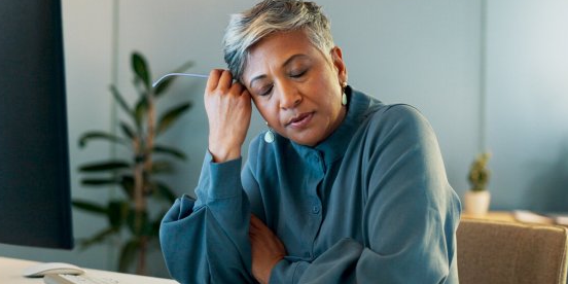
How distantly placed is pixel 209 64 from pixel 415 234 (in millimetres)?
3034

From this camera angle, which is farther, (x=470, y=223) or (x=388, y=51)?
(x=388, y=51)

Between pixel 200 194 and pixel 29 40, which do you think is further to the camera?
pixel 200 194

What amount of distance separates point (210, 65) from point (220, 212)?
273cm

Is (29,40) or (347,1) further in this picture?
(347,1)

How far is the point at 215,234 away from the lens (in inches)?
69.4

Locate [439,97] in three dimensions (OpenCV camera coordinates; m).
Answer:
(0.75, -0.21, 4.05)

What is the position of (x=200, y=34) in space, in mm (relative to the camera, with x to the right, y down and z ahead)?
(-439, -563, 4446)

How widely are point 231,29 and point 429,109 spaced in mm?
2403

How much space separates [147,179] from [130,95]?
500 millimetres

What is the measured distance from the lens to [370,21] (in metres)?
4.14

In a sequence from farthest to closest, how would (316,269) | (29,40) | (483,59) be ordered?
(483,59)
(316,269)
(29,40)

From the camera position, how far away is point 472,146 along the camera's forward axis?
4029 millimetres

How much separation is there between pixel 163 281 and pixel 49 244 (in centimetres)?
61

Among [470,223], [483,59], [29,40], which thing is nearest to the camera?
[29,40]

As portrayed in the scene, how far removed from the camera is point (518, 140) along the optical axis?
159 inches

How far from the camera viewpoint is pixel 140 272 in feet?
14.4

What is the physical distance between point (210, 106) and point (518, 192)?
2.53 metres

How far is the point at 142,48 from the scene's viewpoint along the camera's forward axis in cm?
454

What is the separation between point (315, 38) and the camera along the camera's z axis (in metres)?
1.79

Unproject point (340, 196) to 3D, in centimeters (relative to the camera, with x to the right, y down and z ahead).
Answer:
(12, 11, 175)

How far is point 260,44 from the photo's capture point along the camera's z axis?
1.77 meters

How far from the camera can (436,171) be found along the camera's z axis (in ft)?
5.30
